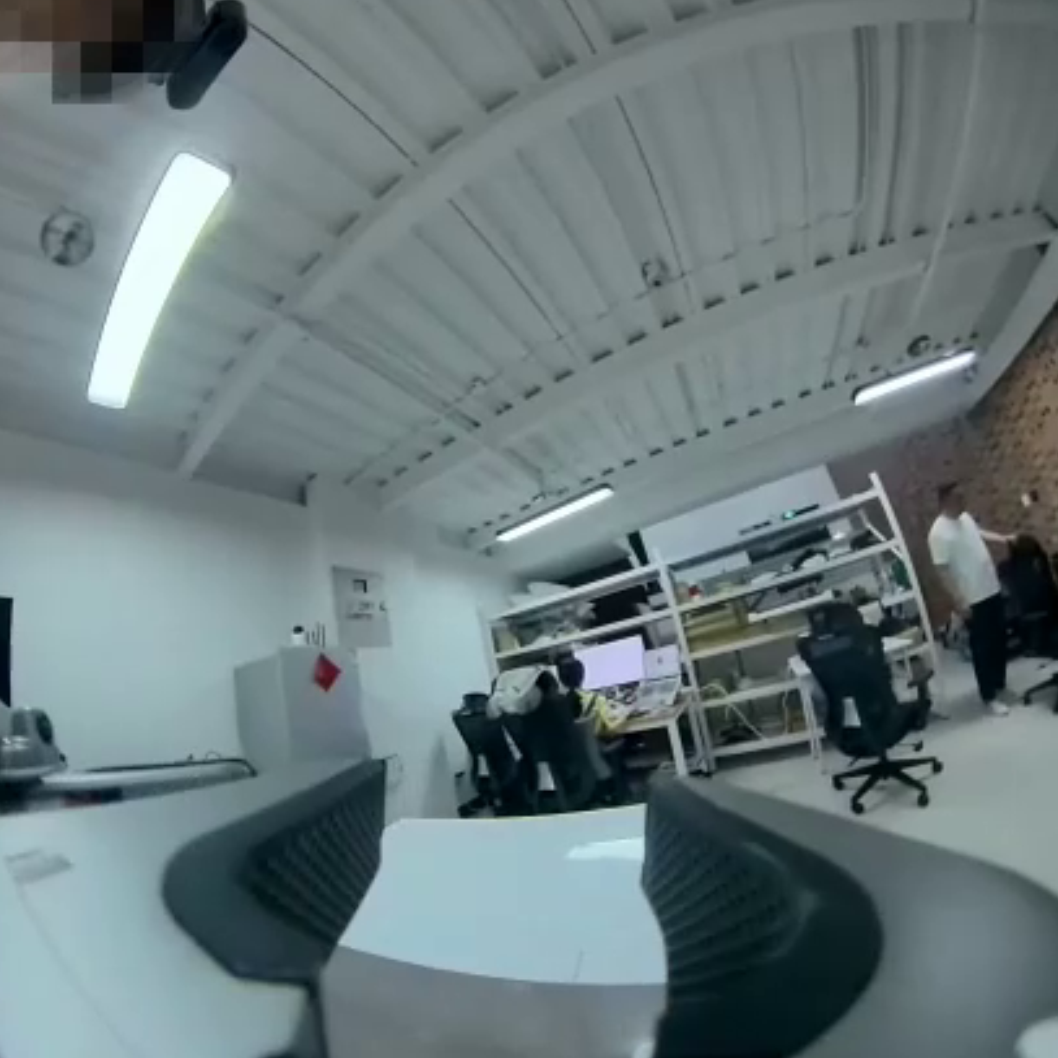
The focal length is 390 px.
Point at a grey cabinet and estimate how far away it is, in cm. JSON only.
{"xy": [289, 710], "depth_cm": 175.2}
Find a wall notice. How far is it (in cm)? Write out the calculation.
Pixel: (357, 606)
Opposite edges: (357, 570), (365, 645)
Span in pixels = √((365 − 357)² + (645 − 570)²) = 75 px
Actual span ≈ 60.8 cm
Distance from the camera = focal length × actual span ÷ span in pixels = 390 × 60.8 ÷ 75 = 316.2 cm
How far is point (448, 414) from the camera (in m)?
2.872
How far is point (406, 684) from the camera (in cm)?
307.4
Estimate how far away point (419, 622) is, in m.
3.421
